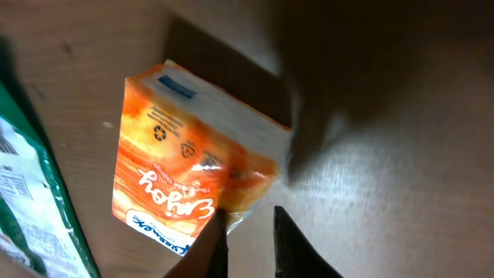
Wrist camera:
Side to side, the width of the orange tissue pack at (203,147) is about five centimetres.
